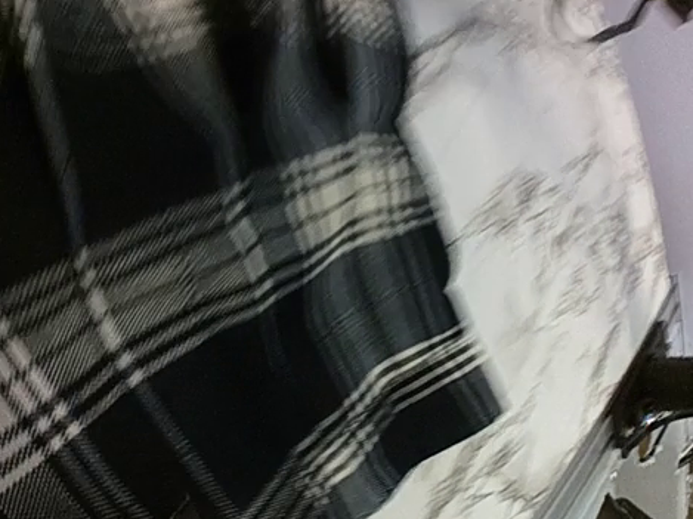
(1) I'd like to know the distance between the spot at pixel (x=673, y=158) and the spot at pixel (x=639, y=253). [inches] Just the number.
Solution: 7.4
(2) How much more depth does the spot at pixel (x=670, y=410) have than the spot at pixel (x=544, y=442) in inches? Just the number.
Solution: 4.1
(3) What depth does the camera see the spot at pixel (x=646, y=376) at in inches? Just the number.
Solution: 17.4
(4) Depth to the spot at pixel (x=473, y=194), please. [inches] Just the number.
Solution: 10.9
(5) How far from the camera would you say the spot at pixel (x=639, y=253) is in inches? Just the number.
Solution: 18.7
(6) What's the distance to the spot at pixel (x=446, y=453) from the camera position in inches? Just the number.
Solution: 9.6
(7) Could you tell me how far apart the spot at pixel (x=670, y=410) and the spot at pixel (x=473, y=194) really are in inches? Just the number.
Solution: 13.6
(8) What's the range from the camera to the spot at pixel (x=673, y=158) in inches? Just the number.
Solution: 21.7
